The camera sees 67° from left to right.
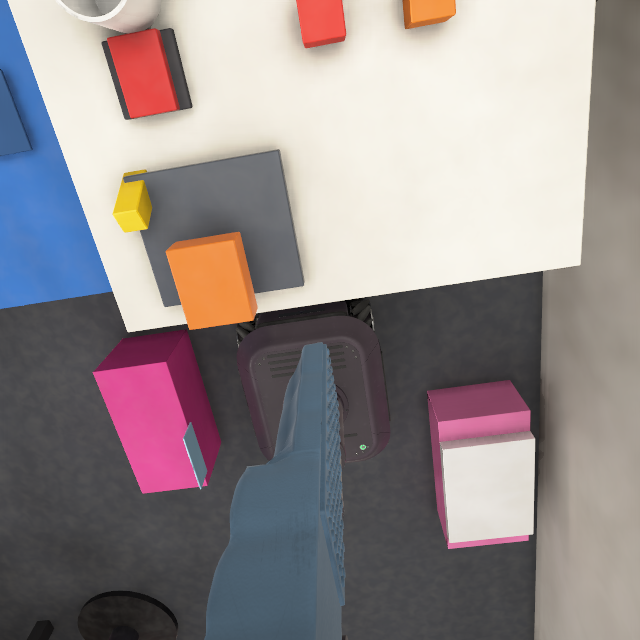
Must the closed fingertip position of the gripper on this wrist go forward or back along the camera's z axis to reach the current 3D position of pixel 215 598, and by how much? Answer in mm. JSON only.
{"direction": "back", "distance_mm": 108}

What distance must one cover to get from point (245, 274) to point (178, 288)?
7.9 cm

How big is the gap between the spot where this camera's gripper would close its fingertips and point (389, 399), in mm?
1492

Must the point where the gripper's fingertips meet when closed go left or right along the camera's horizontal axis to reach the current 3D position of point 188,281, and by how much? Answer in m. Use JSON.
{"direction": "left", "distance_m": 0.157}

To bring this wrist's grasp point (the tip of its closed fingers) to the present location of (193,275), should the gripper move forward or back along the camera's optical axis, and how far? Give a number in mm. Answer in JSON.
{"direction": "forward", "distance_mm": 345}

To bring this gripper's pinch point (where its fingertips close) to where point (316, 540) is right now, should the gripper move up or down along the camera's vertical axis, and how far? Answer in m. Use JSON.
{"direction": "down", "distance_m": 0.023}

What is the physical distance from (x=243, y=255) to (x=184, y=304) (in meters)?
0.090

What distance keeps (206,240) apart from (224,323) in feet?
0.326

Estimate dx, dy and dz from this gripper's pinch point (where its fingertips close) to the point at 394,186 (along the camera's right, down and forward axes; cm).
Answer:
(8.5, -18.8, 38.4)

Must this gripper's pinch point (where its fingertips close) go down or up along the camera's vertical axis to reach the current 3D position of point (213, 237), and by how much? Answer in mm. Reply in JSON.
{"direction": "up", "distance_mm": 121}

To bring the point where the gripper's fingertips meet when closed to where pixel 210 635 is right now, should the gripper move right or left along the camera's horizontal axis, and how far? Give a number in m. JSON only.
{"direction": "left", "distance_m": 0.026}

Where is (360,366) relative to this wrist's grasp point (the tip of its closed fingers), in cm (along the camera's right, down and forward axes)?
(11.0, 10.9, 117.3)

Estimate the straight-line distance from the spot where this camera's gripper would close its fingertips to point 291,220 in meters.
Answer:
0.415

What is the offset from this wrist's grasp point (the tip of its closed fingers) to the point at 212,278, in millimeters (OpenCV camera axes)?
(-129, -72, 346)

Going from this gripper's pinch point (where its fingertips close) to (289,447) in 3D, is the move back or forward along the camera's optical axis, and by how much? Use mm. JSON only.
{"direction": "back", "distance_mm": 65}

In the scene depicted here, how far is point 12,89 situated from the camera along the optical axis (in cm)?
80.3

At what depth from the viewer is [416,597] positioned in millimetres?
2060

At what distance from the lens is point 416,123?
55.7cm

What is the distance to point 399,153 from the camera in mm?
571

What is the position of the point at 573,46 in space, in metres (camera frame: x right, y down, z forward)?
(0.277, -0.299, 0.524)
